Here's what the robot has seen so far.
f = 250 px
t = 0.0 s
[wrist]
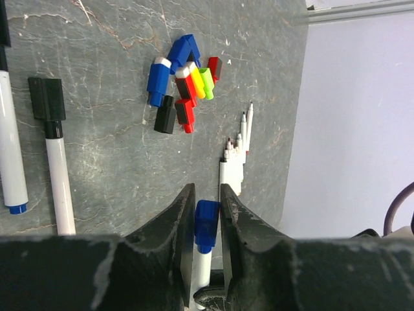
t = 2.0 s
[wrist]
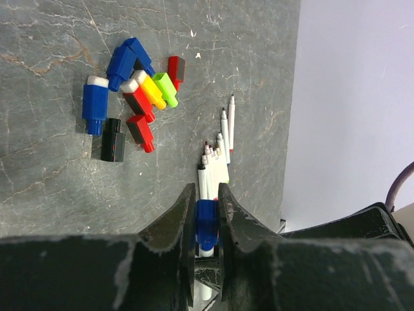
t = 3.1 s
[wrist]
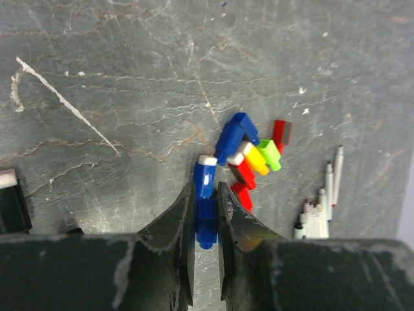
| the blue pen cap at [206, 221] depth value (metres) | 0.134 |
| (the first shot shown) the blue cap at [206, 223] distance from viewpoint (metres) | 0.135 |
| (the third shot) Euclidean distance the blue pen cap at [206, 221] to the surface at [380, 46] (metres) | 0.413 |
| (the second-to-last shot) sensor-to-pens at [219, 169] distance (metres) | 0.352 |
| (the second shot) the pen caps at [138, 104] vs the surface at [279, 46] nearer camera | pen caps at [138, 104] |
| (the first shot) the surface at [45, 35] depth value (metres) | 0.140 |
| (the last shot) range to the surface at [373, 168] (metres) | 0.441 |
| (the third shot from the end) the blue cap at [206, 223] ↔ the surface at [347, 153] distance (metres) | 0.734 |
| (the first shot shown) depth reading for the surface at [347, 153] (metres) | 0.743 |
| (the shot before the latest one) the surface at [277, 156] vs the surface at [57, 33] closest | surface at [57, 33] |
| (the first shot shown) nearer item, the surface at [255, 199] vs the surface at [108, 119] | surface at [108, 119] |
